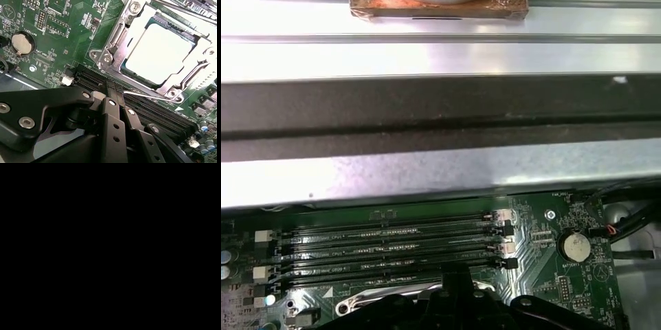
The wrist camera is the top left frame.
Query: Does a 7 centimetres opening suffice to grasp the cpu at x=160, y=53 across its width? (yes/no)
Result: yes
